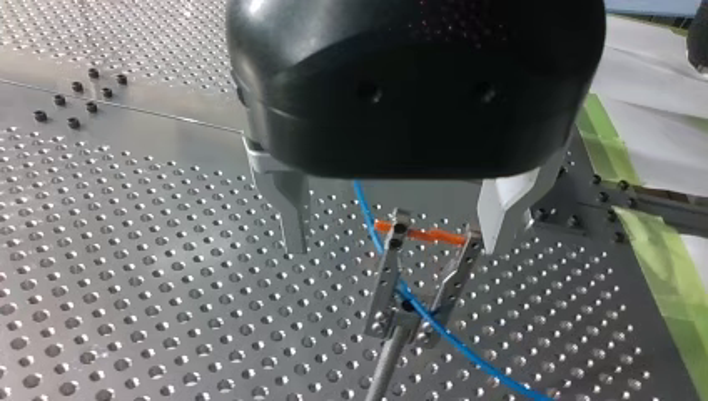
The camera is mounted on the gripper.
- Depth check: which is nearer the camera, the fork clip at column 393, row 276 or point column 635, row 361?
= fork clip at column 393, row 276
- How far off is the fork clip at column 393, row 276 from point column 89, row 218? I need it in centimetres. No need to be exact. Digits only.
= 28
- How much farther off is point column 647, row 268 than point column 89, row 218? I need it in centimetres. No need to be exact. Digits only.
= 6
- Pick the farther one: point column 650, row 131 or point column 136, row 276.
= point column 650, row 131
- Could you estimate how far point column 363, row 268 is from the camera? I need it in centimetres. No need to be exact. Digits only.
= 38
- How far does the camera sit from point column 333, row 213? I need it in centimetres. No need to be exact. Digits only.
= 42
